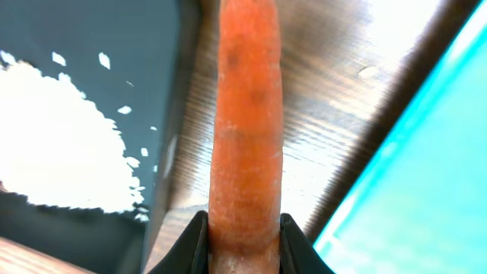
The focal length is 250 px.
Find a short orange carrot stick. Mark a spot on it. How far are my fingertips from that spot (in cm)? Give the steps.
Where the fingertips would meet: at (242, 225), depth ≈ 9.5 cm
Short orange carrot stick: at (247, 144), depth ≈ 6.7 cm
Ahead = object depth - fingertip depth = 6.7 - 9.5 = -2.8 cm
Right of the fingertips ≈ 0.2 cm
Down from the fingertips ≈ -3.2 cm
Total distance = √(ahead² + right² + down²) = √((-2.8)² + 0.2² + (-3.2)²) = 4.3 cm
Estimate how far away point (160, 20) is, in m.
0.119
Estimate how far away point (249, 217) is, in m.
0.067
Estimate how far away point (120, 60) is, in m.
0.132
